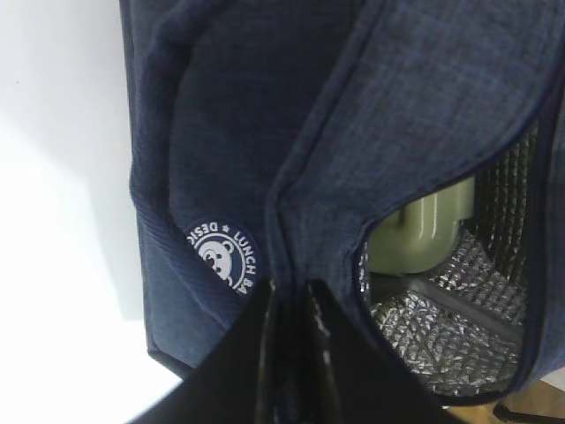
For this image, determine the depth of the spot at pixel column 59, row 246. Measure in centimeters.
Approximately 18.9 centimeters
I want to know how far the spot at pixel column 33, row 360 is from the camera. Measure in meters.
Approximately 0.194 meters
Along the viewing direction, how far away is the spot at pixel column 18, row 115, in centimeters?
Approximately 17.3 centimeters
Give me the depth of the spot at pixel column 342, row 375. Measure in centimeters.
Approximately 7.4 centimeters
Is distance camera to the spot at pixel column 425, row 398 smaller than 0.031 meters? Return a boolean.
False
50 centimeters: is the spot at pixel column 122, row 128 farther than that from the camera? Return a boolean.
False
